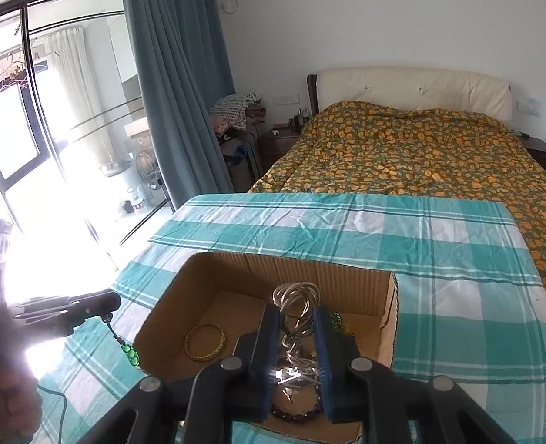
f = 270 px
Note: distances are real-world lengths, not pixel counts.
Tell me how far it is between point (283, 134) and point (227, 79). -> 32.7 inches
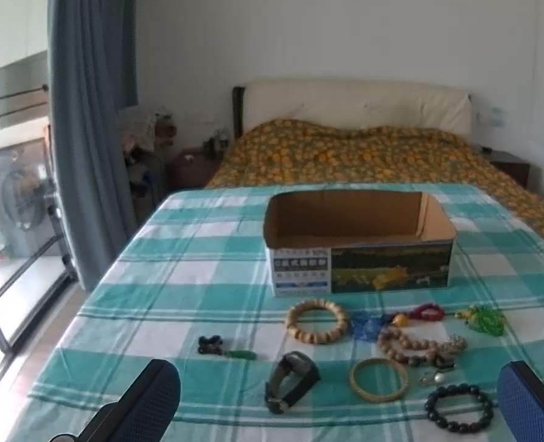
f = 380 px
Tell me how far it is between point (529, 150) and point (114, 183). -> 123.4 inches
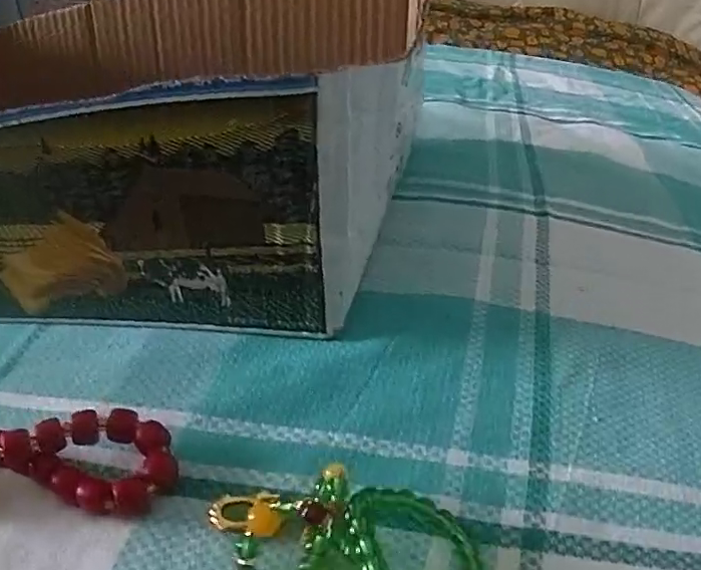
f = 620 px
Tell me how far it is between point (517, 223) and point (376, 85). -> 4.8 inches
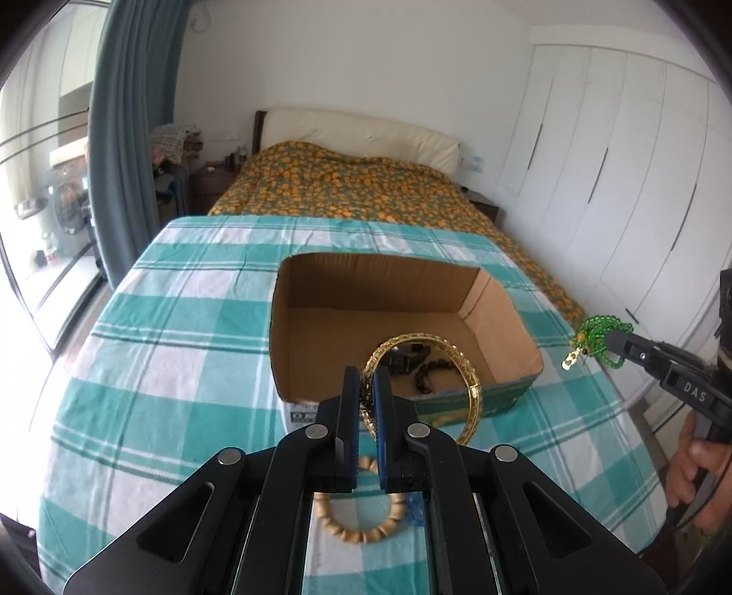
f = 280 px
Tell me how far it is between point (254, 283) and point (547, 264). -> 92.8 inches
